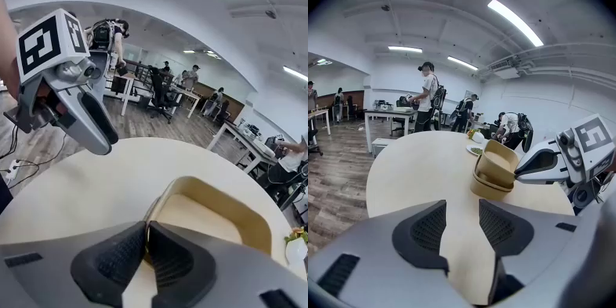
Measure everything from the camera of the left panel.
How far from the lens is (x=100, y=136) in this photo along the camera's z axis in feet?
0.475

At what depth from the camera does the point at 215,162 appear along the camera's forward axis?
473mm

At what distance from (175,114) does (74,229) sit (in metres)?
3.715

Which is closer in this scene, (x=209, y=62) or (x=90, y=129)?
(x=90, y=129)

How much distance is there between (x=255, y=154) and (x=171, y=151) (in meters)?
1.382

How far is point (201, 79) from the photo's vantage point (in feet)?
14.971

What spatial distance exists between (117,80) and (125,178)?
3.235 metres

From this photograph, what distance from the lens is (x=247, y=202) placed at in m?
0.340

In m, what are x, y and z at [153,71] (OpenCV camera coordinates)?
(-0.007, -1.661, 2.148)

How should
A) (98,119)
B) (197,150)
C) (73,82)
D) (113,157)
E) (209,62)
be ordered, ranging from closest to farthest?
(73,82) < (98,119) < (113,157) < (197,150) < (209,62)

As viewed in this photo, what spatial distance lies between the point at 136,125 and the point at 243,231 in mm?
2108

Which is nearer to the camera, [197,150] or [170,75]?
[197,150]

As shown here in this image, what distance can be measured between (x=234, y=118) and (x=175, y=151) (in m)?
5.579

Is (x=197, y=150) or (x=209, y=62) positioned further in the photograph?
(x=209, y=62)

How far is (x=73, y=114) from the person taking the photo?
0.114 meters

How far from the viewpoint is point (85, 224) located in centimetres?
14.9

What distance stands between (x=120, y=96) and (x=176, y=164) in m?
3.132

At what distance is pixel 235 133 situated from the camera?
1.456m

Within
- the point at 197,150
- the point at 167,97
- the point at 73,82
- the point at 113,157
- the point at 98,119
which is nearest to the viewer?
the point at 73,82

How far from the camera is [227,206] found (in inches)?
5.92

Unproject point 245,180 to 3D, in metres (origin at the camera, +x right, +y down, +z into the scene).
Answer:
(0.429, 0.116, 0.464)

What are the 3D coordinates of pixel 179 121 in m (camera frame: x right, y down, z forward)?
(0.704, -0.881, 3.159)

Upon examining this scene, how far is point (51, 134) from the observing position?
124.4cm
